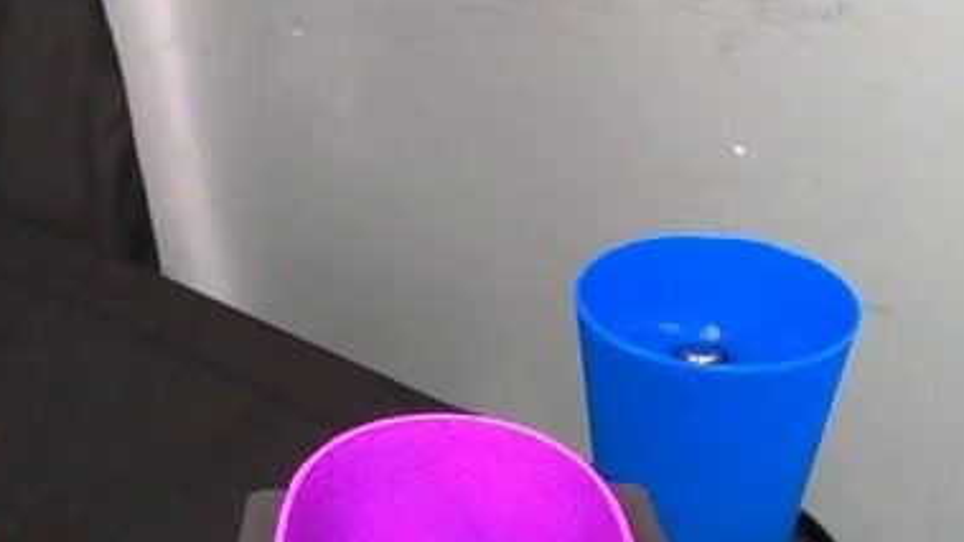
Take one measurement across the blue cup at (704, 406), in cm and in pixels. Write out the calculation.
Real size: about 5.2 cm
Opposite edges: (585, 370), (818, 442)
Apparent size = sqrt((818 - 585)^2 + (442 - 370)^2) = 244 px
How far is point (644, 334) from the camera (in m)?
0.261
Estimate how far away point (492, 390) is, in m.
0.906
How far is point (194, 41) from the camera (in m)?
1.002
